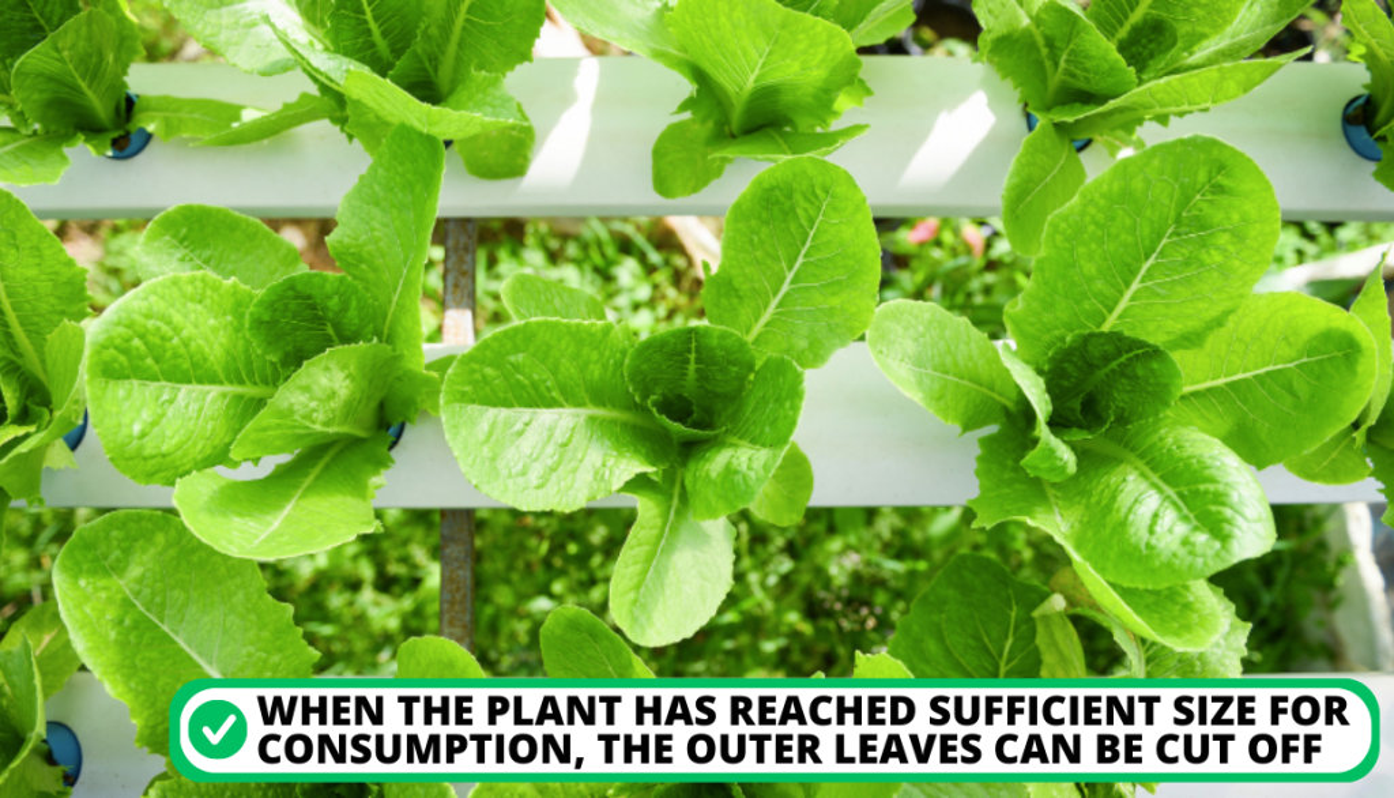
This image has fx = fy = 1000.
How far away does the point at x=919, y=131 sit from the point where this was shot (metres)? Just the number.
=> 0.630
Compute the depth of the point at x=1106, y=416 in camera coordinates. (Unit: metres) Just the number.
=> 0.496
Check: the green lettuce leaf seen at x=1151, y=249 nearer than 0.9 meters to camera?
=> yes
